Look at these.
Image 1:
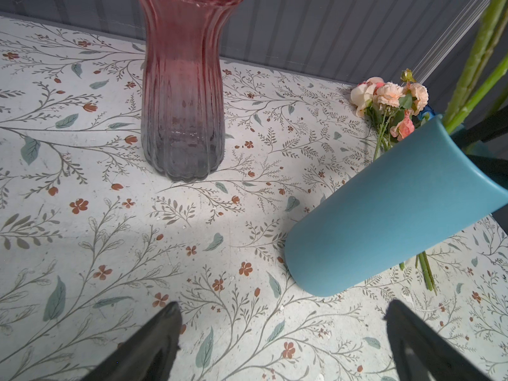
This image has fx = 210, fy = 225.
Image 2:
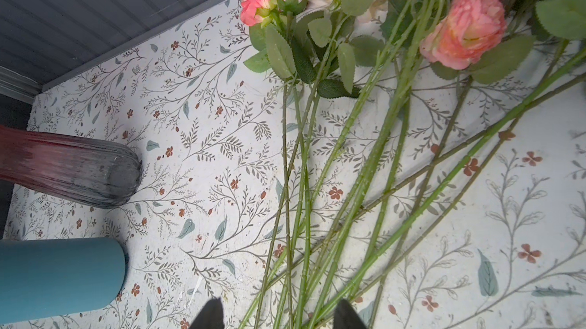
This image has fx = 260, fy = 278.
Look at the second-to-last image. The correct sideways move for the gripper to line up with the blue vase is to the right.
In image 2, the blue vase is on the left.
